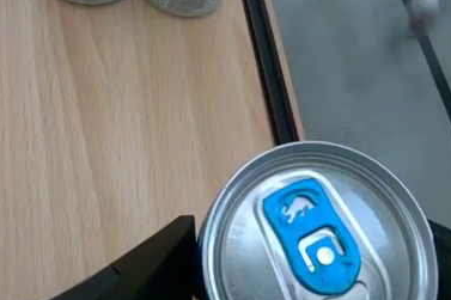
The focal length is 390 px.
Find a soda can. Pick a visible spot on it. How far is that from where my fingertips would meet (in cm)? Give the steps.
Where the fingertips would meet: at (301, 239), depth ≈ 10.9 cm
Soda can: at (318, 262), depth ≈ 8.3 cm
Ahead = object depth - fingertip depth = 8.3 - 10.9 = -2.6 cm
Right of the fingertips ≈ 0.1 cm
Down from the fingertips ≈ 0.1 cm
Distance = √(ahead² + right² + down²) = √((-2.6)² + 0.1² + 0.1²) = 2.6 cm
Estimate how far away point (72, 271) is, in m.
0.185
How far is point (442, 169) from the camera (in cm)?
157.5
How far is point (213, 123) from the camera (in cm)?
23.5
